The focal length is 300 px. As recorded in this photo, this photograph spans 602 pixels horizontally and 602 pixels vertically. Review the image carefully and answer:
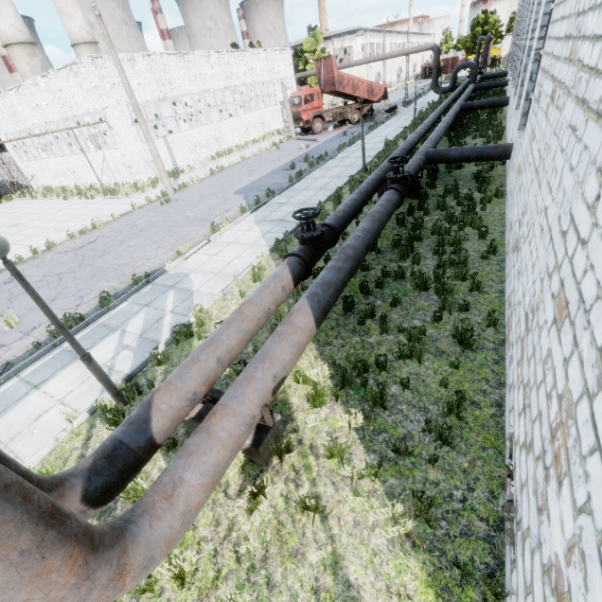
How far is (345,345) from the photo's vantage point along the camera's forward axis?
238 inches

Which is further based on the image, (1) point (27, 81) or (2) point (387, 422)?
(1) point (27, 81)

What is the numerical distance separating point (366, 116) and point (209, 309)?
31.5m

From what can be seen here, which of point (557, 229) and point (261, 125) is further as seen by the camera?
point (261, 125)

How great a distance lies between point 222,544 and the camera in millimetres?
3677

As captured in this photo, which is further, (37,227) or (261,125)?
(261,125)

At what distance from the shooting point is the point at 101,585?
229cm

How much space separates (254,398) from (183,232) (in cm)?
1114

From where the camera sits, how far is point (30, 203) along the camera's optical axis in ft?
83.9

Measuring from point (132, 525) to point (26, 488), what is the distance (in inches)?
45.9

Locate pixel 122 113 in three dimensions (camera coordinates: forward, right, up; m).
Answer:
(21.12, -12.48, 13.14)

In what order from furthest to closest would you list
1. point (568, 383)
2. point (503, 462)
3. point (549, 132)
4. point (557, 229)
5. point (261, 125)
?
point (261, 125) → point (549, 132) → point (503, 462) → point (557, 229) → point (568, 383)

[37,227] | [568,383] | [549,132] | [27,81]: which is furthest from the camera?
[27,81]

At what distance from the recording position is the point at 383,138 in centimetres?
2239

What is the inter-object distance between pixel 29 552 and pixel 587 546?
127 inches

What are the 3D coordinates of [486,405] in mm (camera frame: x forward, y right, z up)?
(4538, 2764, -1562)

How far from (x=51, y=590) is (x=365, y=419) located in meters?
3.63

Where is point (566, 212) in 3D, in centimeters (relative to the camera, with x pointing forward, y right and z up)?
(309, 270, 90)

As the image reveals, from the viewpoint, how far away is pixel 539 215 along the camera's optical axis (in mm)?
4410

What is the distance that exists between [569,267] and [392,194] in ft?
22.2

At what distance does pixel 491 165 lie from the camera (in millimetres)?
12957

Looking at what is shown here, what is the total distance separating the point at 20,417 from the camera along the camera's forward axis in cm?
593

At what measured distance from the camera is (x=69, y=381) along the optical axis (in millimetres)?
6534
